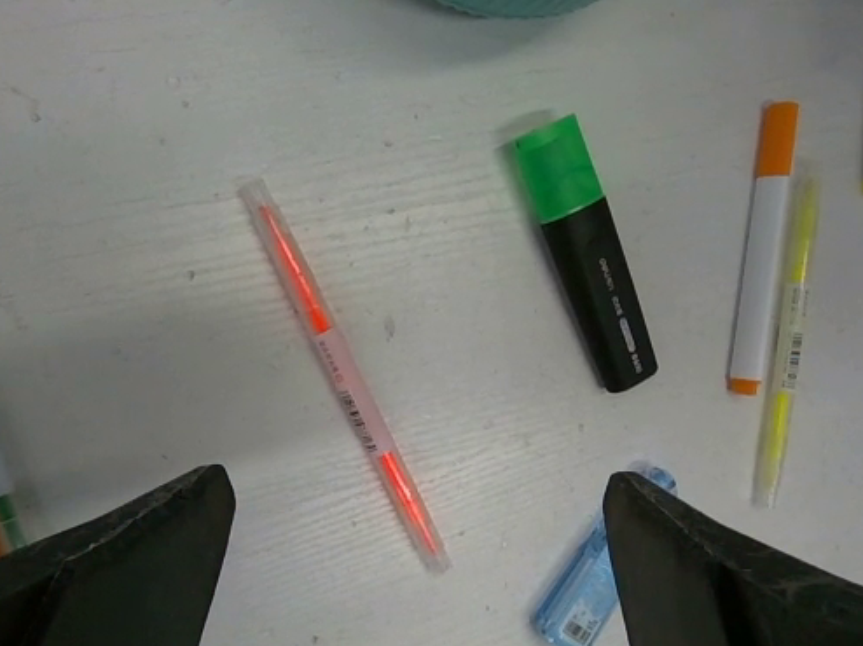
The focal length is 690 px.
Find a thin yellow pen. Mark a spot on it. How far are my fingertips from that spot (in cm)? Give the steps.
Where the fingertips would meet: pixel (414, 485), depth ≈ 14.9 cm
Thin yellow pen: pixel (807, 196), depth ≈ 29.7 cm
Ahead = object depth - fingertip depth = 29.7 - 14.9 = 14.8 cm
Right of the fingertips ≈ 16.6 cm
Down from the fingertips ≈ -10.9 cm
Total distance = sqrt(ahead^2 + right^2 + down^2) = sqrt(14.8^2 + 16.6^2 + (-10.9)^2) = 24.8 cm
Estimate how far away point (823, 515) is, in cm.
33.0
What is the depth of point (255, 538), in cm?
24.3
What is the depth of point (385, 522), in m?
0.258
